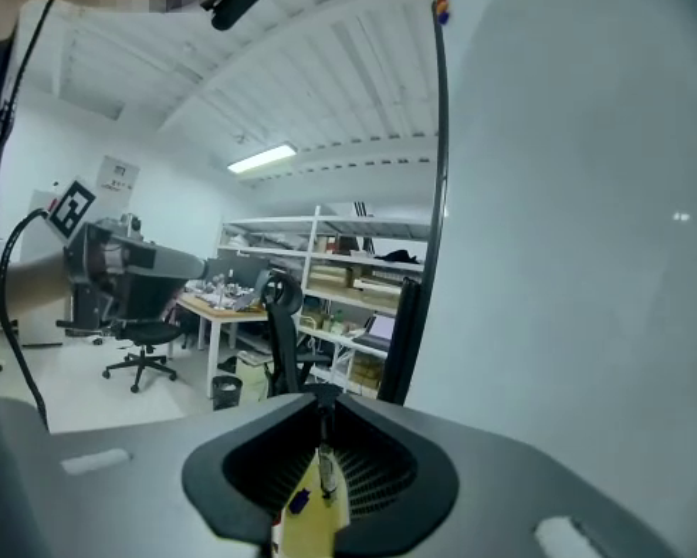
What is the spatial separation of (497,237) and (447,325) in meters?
0.09

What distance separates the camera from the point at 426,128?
1916 mm

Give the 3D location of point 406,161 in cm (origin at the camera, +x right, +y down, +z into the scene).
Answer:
(76.2, -150.5, 256.4)

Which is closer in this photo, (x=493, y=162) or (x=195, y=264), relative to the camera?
(x=493, y=162)

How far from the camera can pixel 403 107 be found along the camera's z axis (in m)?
1.70

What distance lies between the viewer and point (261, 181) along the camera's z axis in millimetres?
3597

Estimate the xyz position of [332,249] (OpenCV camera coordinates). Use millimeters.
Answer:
(-166, -325, 2309)

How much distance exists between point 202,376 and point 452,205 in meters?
2.39

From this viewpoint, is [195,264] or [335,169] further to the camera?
[335,169]

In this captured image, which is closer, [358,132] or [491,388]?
[491,388]

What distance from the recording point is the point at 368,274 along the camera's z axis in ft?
7.14

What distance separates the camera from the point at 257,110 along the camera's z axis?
1881 mm

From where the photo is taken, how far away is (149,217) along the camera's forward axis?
198.7 centimetres

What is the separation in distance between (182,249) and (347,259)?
91.67 inches

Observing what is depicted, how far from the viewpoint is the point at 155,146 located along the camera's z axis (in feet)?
6.09

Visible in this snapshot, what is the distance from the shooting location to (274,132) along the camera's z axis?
7.504 ft

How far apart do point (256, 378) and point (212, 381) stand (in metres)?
0.57
